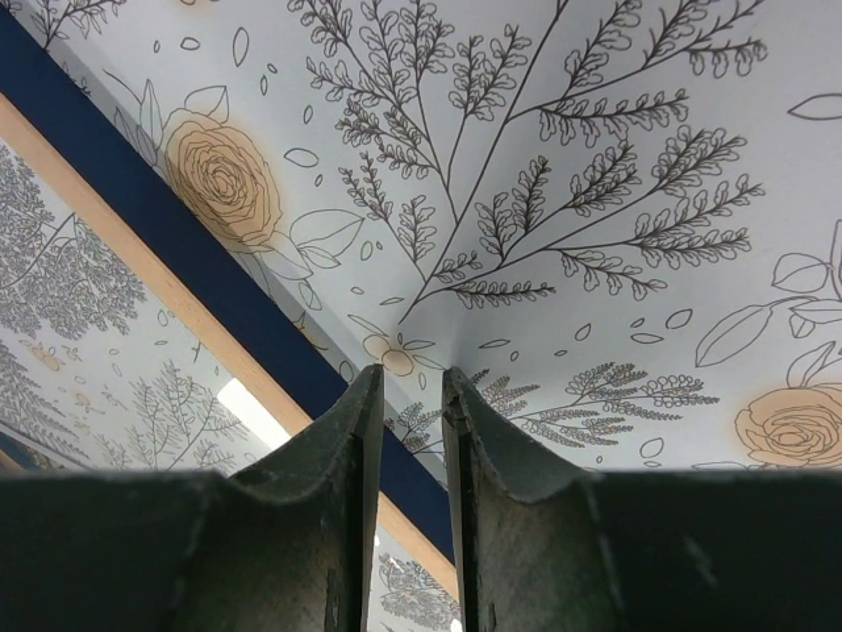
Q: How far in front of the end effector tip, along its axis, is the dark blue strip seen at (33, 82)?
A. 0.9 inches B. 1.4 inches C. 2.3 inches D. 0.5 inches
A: C
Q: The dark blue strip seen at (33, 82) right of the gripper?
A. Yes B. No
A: B
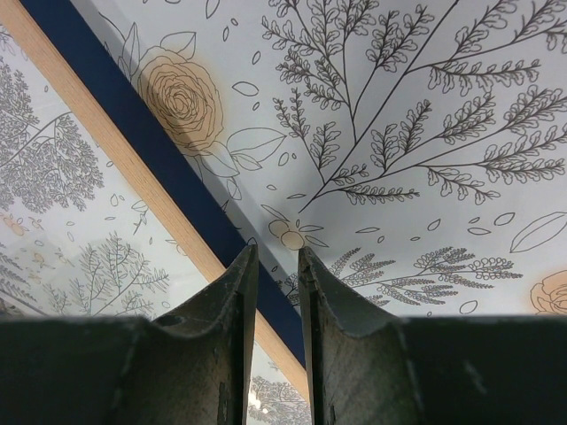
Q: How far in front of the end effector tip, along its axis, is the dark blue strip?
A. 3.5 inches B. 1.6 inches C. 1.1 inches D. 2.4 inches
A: D
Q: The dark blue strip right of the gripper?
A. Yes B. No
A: B
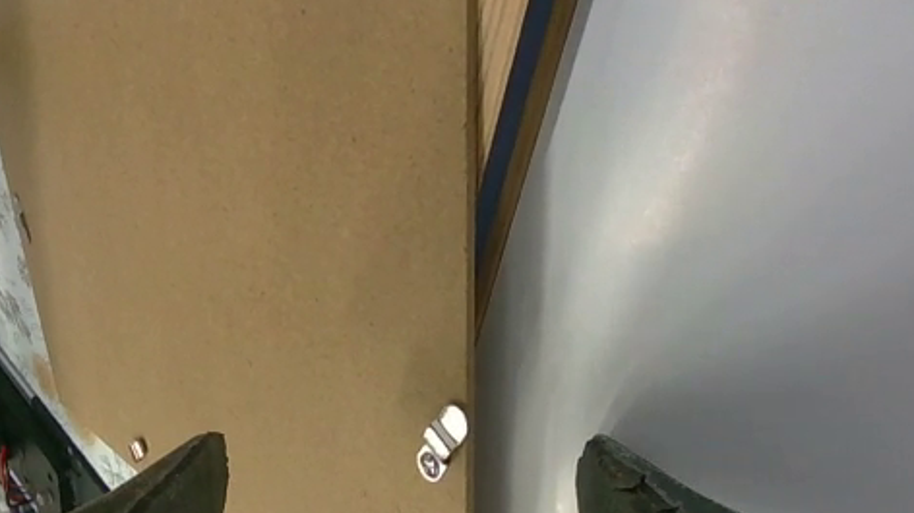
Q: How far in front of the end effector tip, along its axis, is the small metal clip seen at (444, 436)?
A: 0.4 inches
